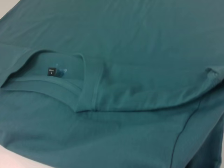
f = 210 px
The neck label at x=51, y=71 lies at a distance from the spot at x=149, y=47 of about 17cm.
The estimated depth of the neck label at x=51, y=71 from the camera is 36cm.
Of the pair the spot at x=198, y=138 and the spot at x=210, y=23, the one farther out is the spot at x=210, y=23.
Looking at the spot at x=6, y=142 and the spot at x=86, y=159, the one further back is the spot at x=6, y=142.
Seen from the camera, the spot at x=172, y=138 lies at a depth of 23cm.
